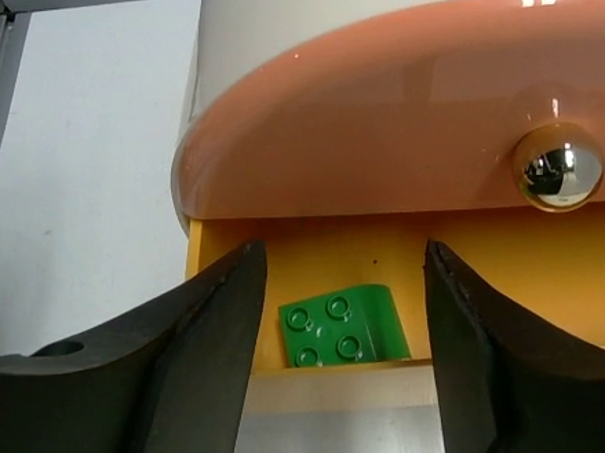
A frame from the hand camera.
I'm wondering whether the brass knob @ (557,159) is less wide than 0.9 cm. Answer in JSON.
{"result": false}
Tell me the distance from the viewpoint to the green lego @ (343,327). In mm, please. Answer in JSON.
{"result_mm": 218}
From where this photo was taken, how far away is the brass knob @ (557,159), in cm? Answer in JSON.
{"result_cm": 13.5}
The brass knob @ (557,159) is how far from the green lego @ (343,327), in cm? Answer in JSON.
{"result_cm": 11.9}
